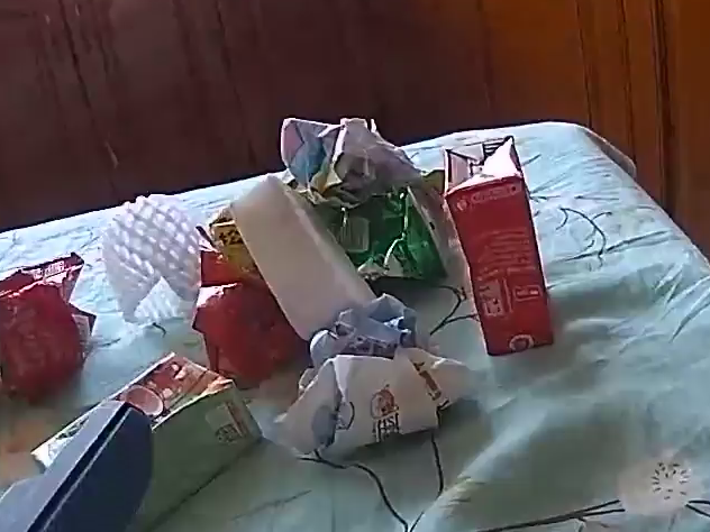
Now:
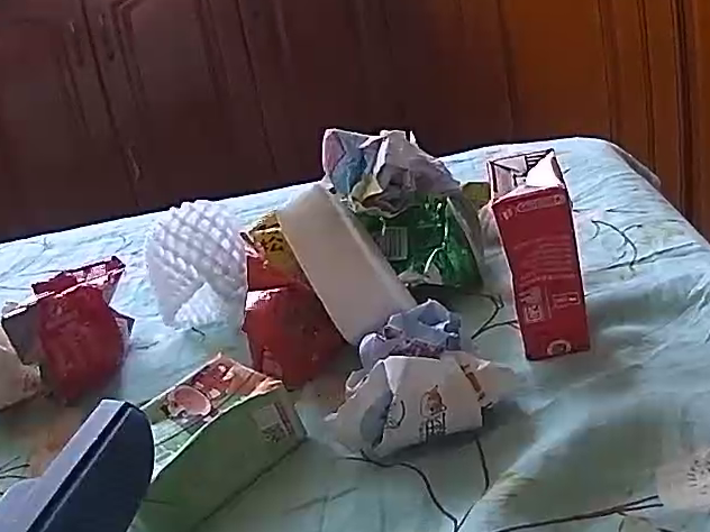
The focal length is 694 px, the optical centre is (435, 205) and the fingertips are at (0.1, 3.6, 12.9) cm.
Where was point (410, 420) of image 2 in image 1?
[361, 421]
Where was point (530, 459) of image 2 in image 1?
[486, 462]
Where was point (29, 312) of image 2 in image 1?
out of view
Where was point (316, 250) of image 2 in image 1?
[269, 244]
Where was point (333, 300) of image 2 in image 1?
[286, 295]
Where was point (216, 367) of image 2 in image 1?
[169, 366]
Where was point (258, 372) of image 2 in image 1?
[211, 370]
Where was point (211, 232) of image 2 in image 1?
[166, 227]
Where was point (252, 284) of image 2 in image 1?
[206, 280]
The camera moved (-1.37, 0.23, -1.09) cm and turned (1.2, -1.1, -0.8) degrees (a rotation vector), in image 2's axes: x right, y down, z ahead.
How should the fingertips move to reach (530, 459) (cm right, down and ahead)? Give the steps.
Same point in image 1: (486, 462)
Lens distortion: too large to triangulate
Depth by eye ~ 23.4 cm
Right of the camera ~ 3.4 cm
Down from the camera ~ 9.0 cm
Offset = (right, down, depth) - fingertips = (3.4, 9.0, 23.4) - (0.1, 3.6, 12.9) = (3.3, 5.4, 10.5) cm
Is that point where the fingertips would close? no
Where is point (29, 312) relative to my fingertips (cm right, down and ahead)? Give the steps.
Same point in image 1: out of view, so can't triangulate
Depth by eye ~ 30.2 cm
Right of the camera ~ -20.4 cm
Down from the camera ~ 5.4 cm
Offset = (right, down, depth) - fingertips = (-20.4, 5.4, 30.2) - (0.1, 3.6, 12.9) = (-20.5, 1.8, 17.3) cm
Is that point where the fingertips would close? no
